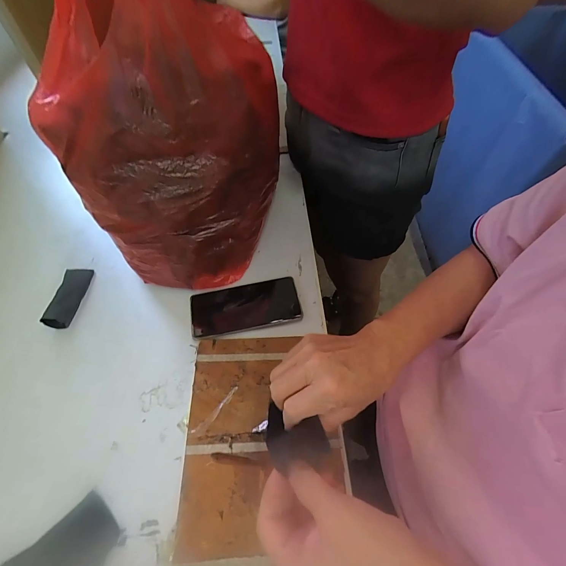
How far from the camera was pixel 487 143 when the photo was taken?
3.010 ft

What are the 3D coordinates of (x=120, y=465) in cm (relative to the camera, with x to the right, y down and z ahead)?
(-18.8, 21.0, 34.8)

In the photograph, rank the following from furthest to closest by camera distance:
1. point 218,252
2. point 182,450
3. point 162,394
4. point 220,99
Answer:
point 218,252 > point 162,394 > point 182,450 > point 220,99

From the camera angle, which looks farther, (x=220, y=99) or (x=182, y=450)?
(x=182, y=450)

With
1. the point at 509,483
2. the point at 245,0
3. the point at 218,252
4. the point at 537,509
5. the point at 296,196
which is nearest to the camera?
the point at 537,509

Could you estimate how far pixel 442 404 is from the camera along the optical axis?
31.0cm

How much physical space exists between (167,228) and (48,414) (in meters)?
0.28

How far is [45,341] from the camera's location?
16.95 inches

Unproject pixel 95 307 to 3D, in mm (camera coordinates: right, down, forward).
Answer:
(-287, 38, 461)

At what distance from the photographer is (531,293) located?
22.8 cm

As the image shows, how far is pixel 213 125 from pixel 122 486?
40.6 centimetres

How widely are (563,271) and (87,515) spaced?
1.613ft

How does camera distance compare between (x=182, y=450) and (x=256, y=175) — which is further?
(x=256, y=175)

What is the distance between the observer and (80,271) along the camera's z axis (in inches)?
19.51

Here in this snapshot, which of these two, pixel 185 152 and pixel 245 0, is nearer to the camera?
pixel 185 152

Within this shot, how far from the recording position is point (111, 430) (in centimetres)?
36.8

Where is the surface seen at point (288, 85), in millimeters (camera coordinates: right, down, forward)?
(10, -332, 507)

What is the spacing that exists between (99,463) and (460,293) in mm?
440

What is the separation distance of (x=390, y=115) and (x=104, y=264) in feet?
1.65

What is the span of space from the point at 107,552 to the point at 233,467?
0.14 meters

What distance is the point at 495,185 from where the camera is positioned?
40.92 inches

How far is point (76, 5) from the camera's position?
249 millimetres

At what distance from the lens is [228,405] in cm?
37.4
